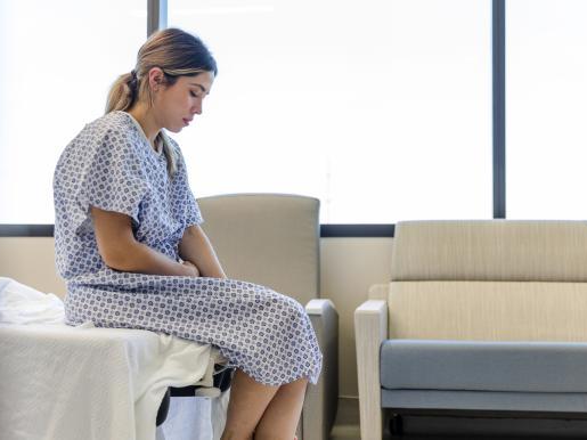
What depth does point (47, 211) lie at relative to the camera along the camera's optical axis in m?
3.93

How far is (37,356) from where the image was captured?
161 centimetres

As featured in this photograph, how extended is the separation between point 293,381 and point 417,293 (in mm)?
1622

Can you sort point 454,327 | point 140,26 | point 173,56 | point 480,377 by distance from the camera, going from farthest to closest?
1. point 140,26
2. point 454,327
3. point 480,377
4. point 173,56

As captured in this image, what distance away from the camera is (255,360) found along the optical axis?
1.81m

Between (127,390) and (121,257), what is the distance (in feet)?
1.15

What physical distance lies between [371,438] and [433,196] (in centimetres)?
130

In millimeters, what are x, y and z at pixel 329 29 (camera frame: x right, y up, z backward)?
(167, 877, -3843)

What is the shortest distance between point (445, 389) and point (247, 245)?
1035 millimetres

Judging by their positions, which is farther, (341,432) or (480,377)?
(341,432)

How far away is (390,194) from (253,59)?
89 cm

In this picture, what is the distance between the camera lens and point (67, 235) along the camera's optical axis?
6.17ft

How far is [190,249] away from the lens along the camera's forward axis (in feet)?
6.97

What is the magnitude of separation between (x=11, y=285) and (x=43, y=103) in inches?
89.8

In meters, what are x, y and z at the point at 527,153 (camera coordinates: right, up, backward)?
(1.04, 0.30, -3.74)

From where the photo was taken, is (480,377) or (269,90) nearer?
(480,377)

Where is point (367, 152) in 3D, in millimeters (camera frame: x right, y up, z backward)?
(337, 309, -3816)

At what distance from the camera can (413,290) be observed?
3.42m

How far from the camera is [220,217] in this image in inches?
136

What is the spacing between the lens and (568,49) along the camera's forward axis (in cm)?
369

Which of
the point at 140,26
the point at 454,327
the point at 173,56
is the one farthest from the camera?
the point at 140,26

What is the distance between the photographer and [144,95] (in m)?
1.98

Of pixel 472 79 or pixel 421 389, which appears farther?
pixel 472 79
